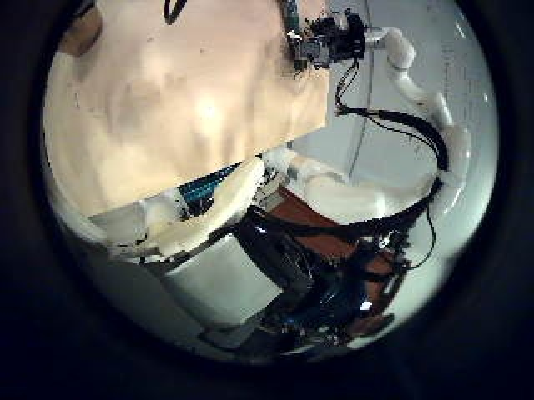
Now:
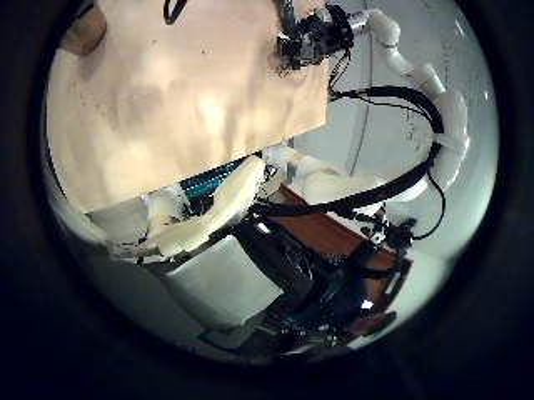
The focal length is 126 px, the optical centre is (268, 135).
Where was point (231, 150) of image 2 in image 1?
[230, 154]
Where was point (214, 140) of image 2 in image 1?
[212, 144]
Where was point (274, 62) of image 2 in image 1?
[277, 62]
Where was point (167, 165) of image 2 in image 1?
[165, 169]
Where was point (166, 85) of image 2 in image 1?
[163, 86]
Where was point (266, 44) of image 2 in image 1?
[268, 44]
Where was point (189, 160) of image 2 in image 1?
[187, 164]
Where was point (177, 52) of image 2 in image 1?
[175, 51]
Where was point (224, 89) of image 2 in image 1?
[224, 90]
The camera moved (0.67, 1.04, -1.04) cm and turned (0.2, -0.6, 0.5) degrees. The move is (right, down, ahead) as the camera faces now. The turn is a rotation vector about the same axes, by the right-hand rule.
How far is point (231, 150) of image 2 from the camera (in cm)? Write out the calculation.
In image 1: (230, 154)
Lens distortion: small
Corrected for the turn = (230, 154) rotated by (-0.2, 0.6, -0.5) degrees = (232, 155)
Disparity in y = 155 - 150 = 5 px, too small to triangulate
Estimated depth ≈ 37.0 cm
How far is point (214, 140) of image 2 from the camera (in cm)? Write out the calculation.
In image 1: (212, 144)
Lens distortion: small
Corrected for the turn = (212, 144) rotated by (-0.2, 0.6, -0.5) degrees = (214, 145)
Disparity in y = 145 - 140 = 5 px, too small to triangulate
Estimated depth ≈ 32.9 cm
